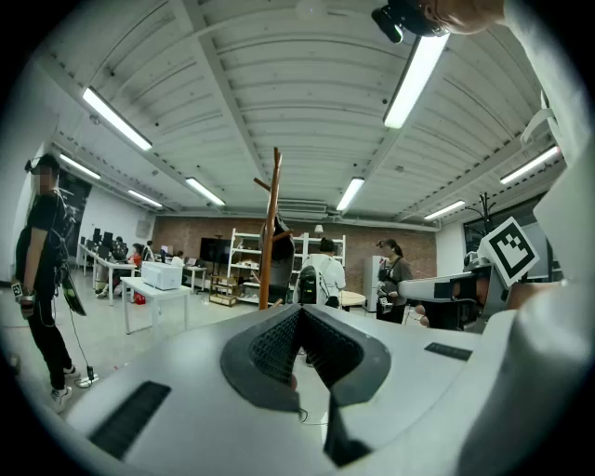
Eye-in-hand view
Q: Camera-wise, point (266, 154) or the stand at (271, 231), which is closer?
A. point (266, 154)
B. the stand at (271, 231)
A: B.
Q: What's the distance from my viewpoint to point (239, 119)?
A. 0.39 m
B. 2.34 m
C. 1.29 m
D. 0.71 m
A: C.
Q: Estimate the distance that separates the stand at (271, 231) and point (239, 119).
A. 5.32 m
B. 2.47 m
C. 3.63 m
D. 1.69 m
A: D.
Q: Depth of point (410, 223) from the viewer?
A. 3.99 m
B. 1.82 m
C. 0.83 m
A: A.
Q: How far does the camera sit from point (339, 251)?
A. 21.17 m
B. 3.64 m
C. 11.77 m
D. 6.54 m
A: B.
